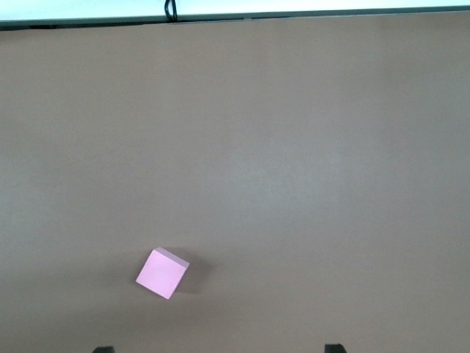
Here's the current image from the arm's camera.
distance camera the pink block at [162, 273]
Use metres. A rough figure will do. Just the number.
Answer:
0.58
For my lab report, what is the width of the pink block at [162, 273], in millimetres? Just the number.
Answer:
61
